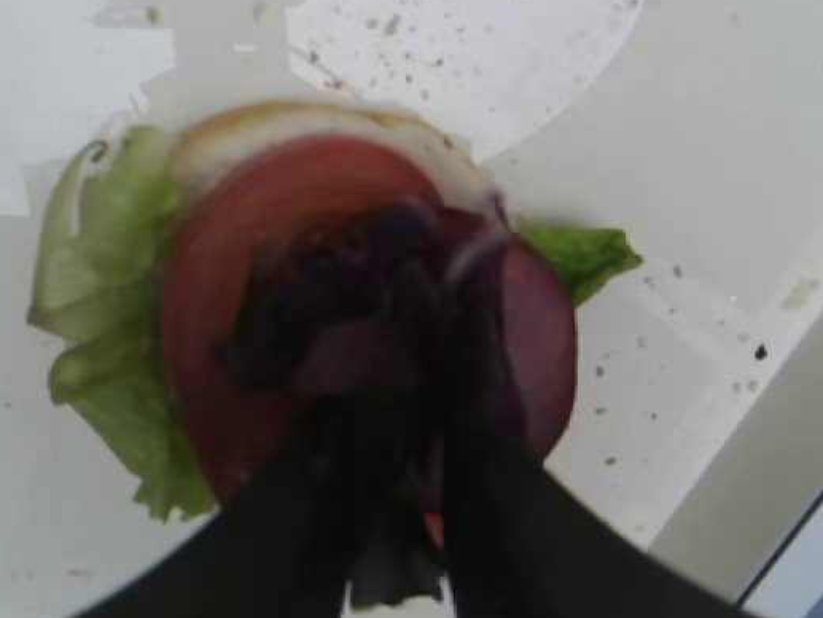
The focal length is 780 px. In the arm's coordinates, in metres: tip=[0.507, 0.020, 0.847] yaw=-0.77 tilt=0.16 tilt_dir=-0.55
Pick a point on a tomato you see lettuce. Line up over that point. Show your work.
Tomato you see lettuce: at (109, 348)
Going straight down, the gripper lands at: (401, 452)
Error right in the image ≈ -0.047 m
Error up in the image ≈ 0.009 m
Image right, in the arm's axes = (cos(yaw), sin(yaw)) = (cos(-0.77), sin(-0.77)) = (0.718, -0.696)
Image up, in the arm's axes = (-sin(yaw), cos(yaw)) = (0.696, 0.718)
Move = error right × image right + error up × image up = -0.047 × (0.718, -0.696) + 0.009 × (0.696, 0.718) = (-0.027, 0.039) m
Target = tip + move = (0.507, 0.020) + (-0.027, 0.039) = (0.480, 0.059) m
Distance to move = √((-0.027)² + 0.039²) = 0.047 m
Lined up before the move (within 0.02 m)? 0.047 ≥ 0.02, so no
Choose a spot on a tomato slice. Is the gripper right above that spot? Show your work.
Tomato slice: at (207, 301)
Going straight down, the gripper lands at: (401, 452)
Error right in the image ≈ -0.029 m
Error up in the image ≈ 0.018 m
Image right, in the arm's axes = (cos(yaw), sin(yaw)) = (cos(-0.77), sin(-0.77)) = (0.718, -0.696)
Image up, in the arm's axes = (-sin(yaw), cos(yaw)) = (0.696, 0.718)
Move = error right × image right + error up × image up = -0.029 × (0.718, -0.696) + 0.018 × (0.696, 0.718) = (-0.008, 0.033) m
Target = tip + move = (0.507, 0.020) + (-0.008, 0.033) = (0.499, 0.053) m
Distance to move = √((-0.008)² + 0.033²) = 0.034 m
Lined up (within 0.02 m)? 0.034 ≥ 0.02, so no
